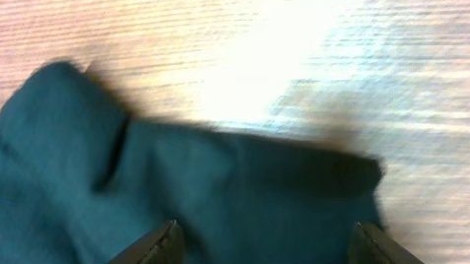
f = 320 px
From the fingertips, the distance to the dark fabric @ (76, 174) comes to 3.9 inches.
